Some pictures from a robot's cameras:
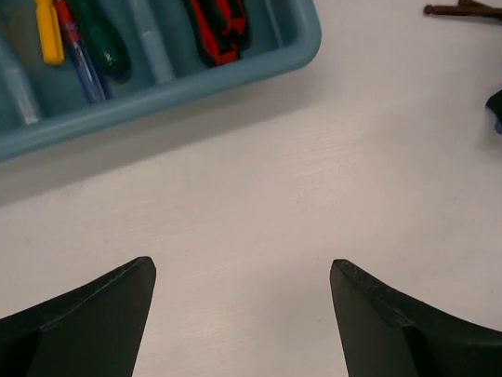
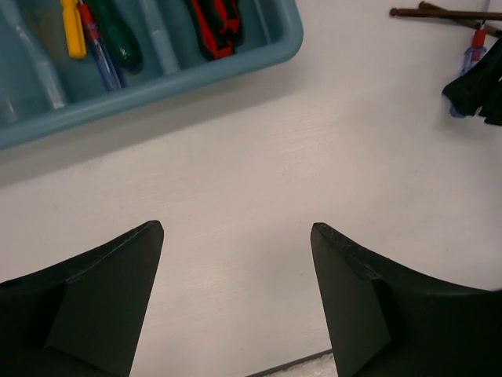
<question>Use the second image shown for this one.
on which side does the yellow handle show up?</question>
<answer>left</answer>
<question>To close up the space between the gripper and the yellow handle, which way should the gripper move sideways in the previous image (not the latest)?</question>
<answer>left</answer>
